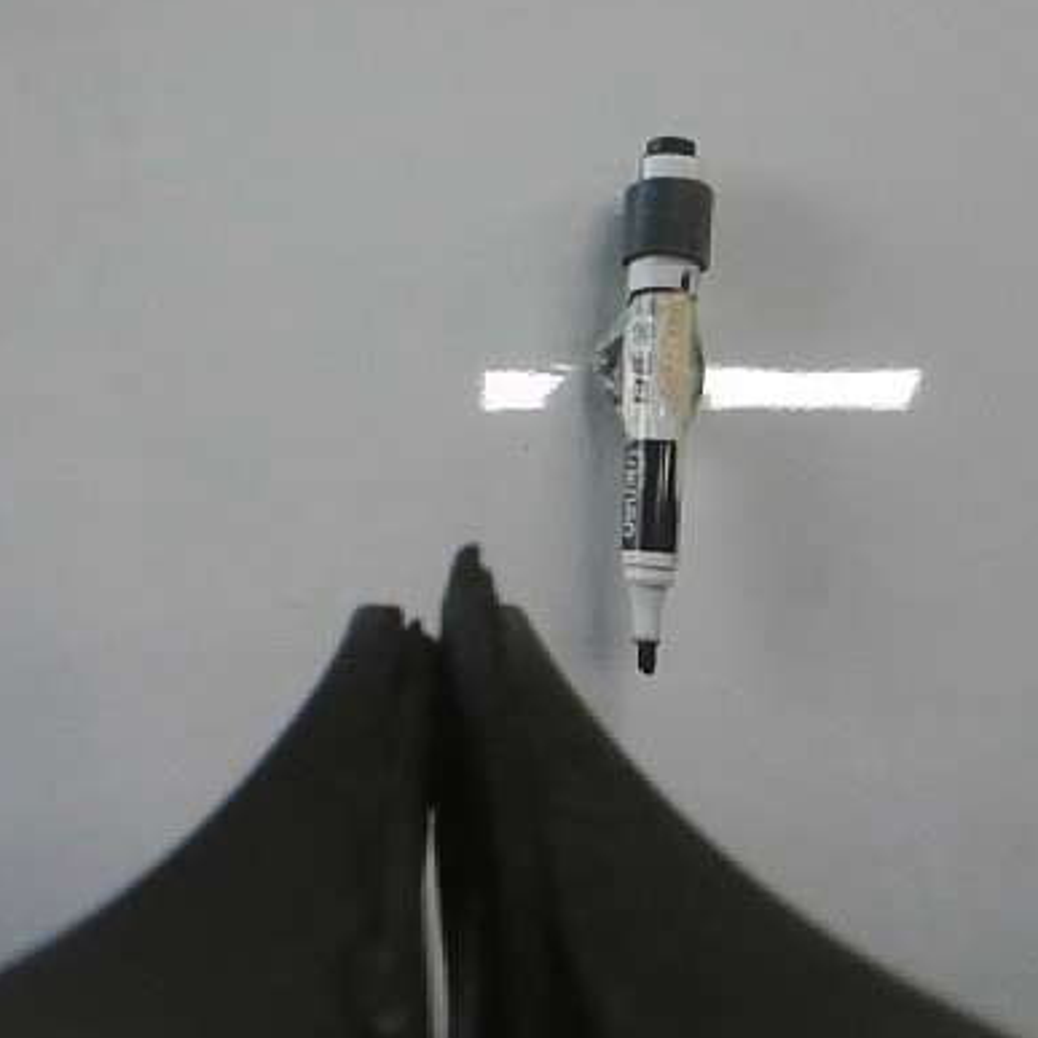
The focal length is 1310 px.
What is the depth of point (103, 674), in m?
0.349
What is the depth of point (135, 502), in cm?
35.3
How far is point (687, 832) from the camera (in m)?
0.083
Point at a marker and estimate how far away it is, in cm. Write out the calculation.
Location: (653, 358)
Edges: (635, 639), (665, 138)
Size in pixels = sqrt((665 - 635)^2 + (639 - 138)^2) = 502 px
Real size ≈ 12.7 cm
Distance from the camera = focal length * real size / size in pixels = 1310 * 12.7 / 502 = 33.1 cm
